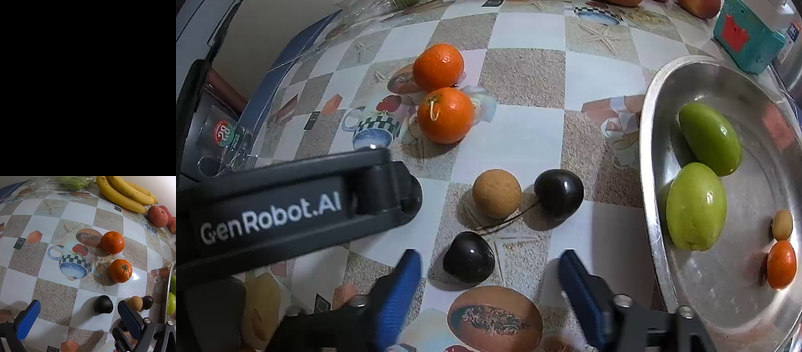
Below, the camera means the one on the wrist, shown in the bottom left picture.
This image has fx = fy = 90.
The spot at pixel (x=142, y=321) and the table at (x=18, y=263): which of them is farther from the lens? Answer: The table at (x=18, y=263).
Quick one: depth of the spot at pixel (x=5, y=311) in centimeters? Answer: About 9.9 cm.
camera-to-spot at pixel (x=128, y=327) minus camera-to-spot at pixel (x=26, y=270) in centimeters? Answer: About -5.4 cm.
